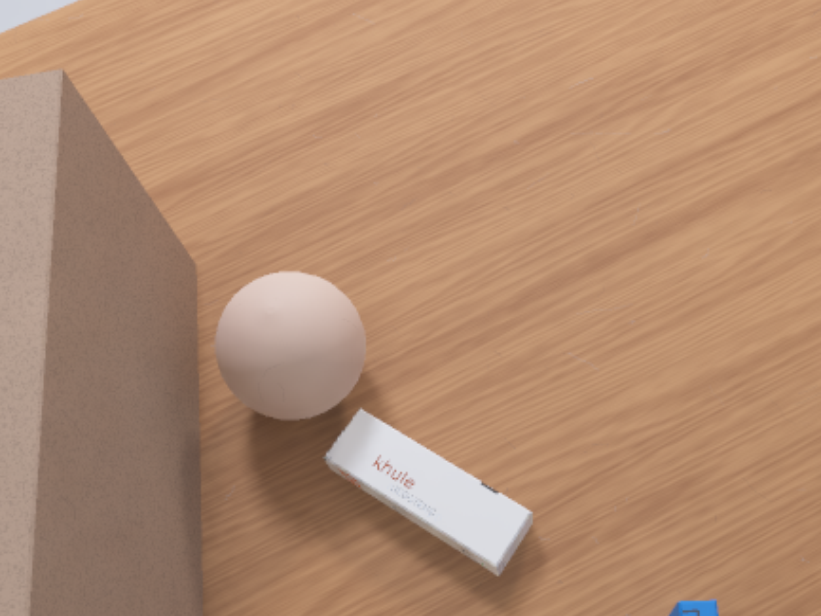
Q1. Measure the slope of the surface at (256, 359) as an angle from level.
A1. 37°

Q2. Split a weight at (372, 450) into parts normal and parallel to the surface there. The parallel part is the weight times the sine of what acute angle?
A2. 0°

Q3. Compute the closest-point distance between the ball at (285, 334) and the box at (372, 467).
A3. 7 mm

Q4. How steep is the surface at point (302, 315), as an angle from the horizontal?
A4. 23°

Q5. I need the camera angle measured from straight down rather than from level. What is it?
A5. 30°

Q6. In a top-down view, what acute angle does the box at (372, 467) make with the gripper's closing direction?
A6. 34°

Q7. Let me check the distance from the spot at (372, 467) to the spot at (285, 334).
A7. 60 mm

